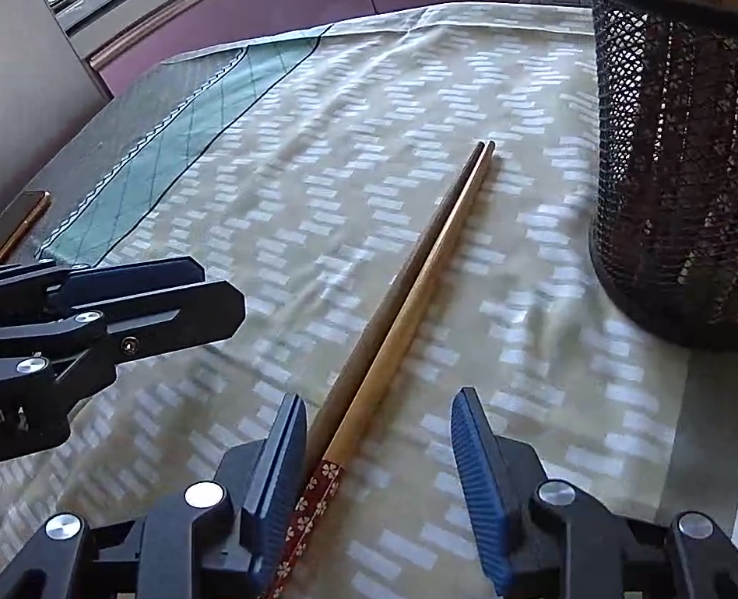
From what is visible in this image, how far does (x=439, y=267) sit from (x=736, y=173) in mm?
101

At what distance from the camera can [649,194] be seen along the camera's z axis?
0.325ft

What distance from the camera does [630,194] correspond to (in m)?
0.107

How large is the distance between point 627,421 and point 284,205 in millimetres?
167

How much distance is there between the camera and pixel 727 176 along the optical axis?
0.076 m

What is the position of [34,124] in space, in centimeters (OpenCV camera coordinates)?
(-42.2, -21.7, 46.4)

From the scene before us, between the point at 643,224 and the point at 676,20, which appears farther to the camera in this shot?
the point at 643,224

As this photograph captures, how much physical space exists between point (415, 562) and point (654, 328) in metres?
0.093

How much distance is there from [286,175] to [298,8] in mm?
861

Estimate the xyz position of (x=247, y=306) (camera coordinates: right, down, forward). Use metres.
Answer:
(-0.047, 0.003, 0.182)

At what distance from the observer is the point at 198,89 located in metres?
0.365

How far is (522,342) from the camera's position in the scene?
0.448 ft

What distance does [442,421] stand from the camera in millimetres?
130

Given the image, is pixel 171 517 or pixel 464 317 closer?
pixel 171 517

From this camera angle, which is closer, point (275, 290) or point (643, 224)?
point (643, 224)

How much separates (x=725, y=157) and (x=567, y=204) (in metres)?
0.091

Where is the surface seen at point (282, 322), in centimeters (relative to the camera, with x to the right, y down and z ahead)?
(-3.1, 0.8, 17.1)

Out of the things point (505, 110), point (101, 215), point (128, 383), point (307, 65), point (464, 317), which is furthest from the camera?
point (307, 65)

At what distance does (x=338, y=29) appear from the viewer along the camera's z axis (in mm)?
334

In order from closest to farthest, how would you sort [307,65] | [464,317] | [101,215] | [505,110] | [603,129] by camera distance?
[603,129], [464,317], [505,110], [101,215], [307,65]

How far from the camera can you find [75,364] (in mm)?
97

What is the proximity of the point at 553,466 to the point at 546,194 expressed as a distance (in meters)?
0.103

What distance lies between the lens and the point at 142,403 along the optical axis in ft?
0.545
